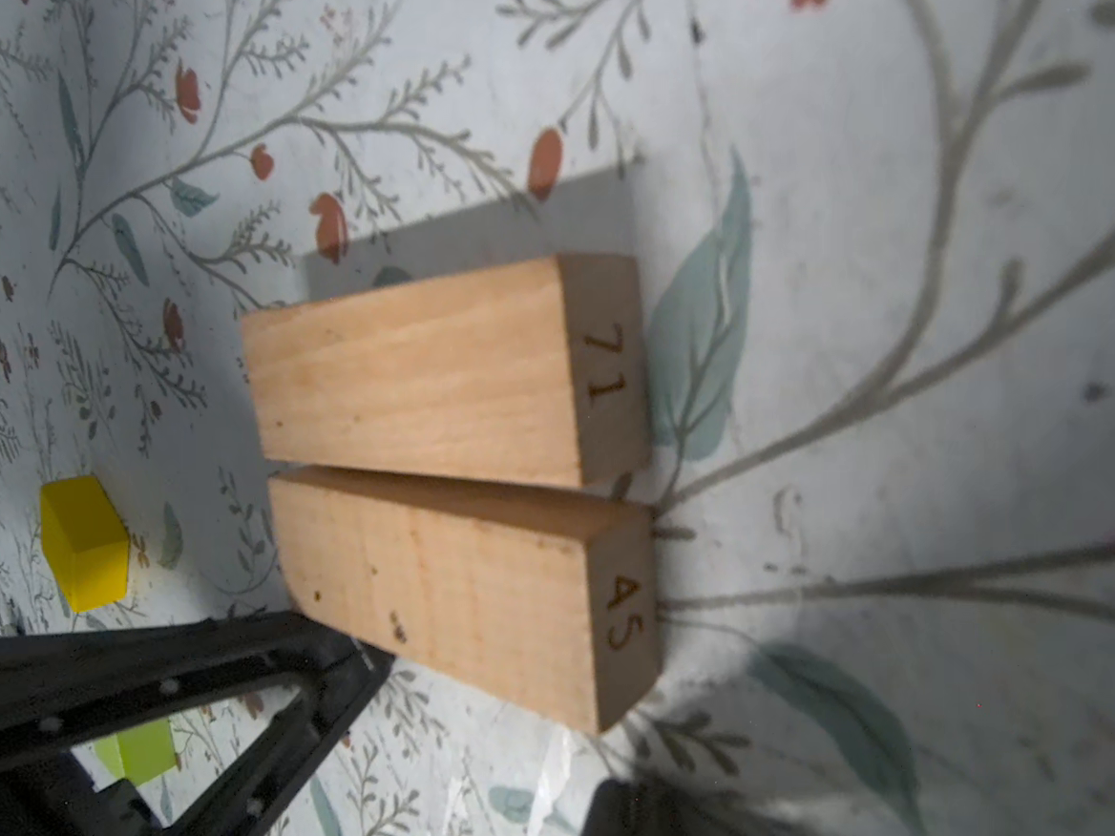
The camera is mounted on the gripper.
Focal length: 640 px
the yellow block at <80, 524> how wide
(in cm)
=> Around 2.9 cm.
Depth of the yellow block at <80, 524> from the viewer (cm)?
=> Around 20.8 cm.
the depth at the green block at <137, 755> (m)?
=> Around 0.219 m.
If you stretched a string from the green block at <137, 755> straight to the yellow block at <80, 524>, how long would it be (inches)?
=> Around 3.0 in.
